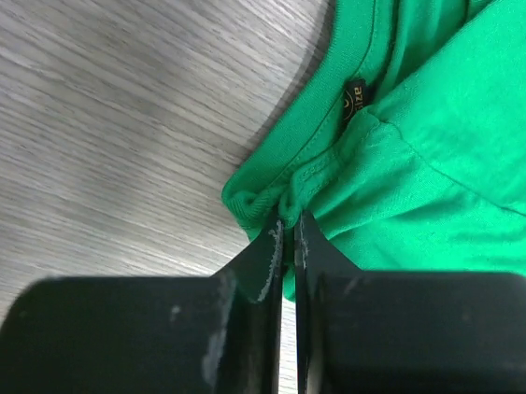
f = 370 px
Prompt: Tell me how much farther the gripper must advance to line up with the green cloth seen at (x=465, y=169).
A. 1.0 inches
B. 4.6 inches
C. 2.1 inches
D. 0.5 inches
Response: A

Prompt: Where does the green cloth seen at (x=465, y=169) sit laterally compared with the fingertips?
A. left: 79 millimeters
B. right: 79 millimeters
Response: B

